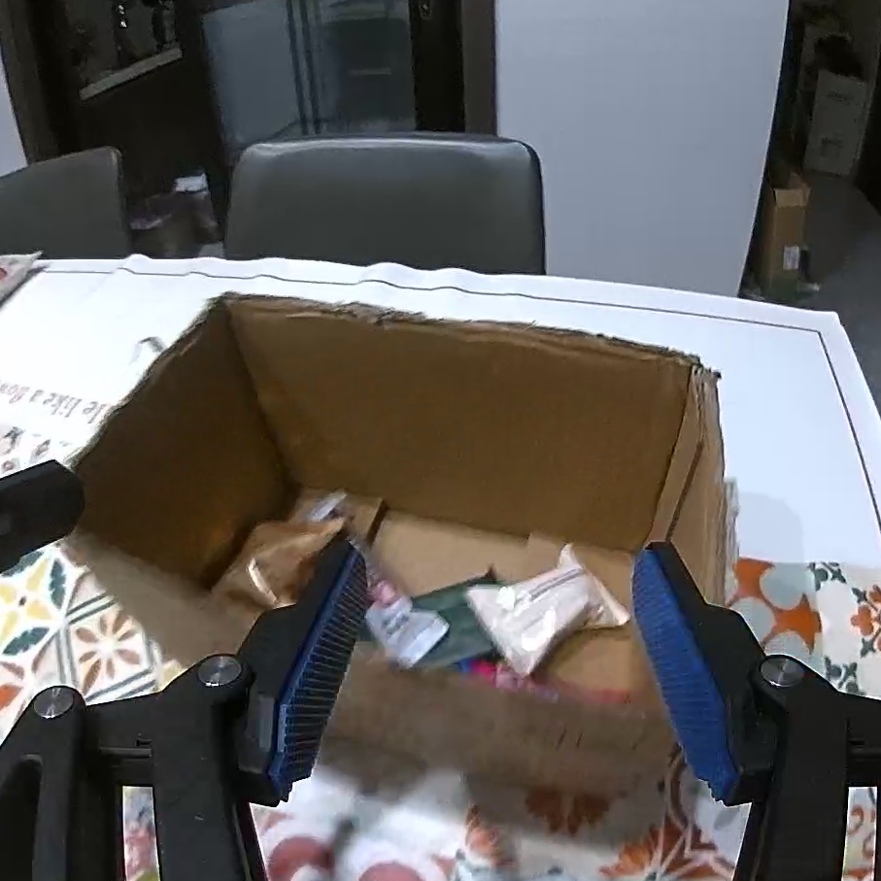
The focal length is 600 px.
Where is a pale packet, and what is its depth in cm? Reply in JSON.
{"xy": [548, 603], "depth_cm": 26.8}
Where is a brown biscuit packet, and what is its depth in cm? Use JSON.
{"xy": [288, 559], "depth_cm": 27.6}
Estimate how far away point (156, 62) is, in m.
1.863
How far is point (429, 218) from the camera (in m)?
0.599
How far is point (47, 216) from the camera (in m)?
0.711
